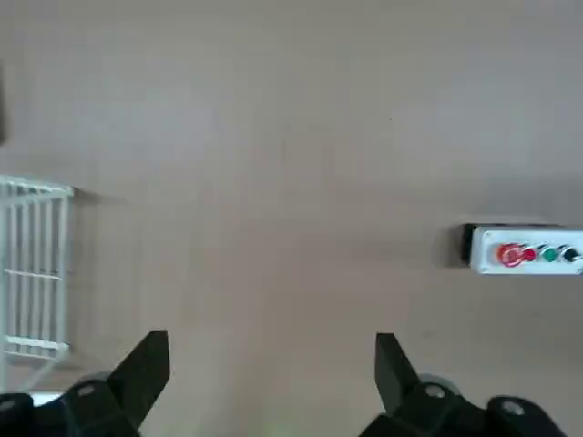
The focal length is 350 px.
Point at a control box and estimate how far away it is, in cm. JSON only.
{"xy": [495, 249], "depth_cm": 55.3}
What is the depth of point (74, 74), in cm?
56.3
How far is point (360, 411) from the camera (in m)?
0.685
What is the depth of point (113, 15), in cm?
54.8
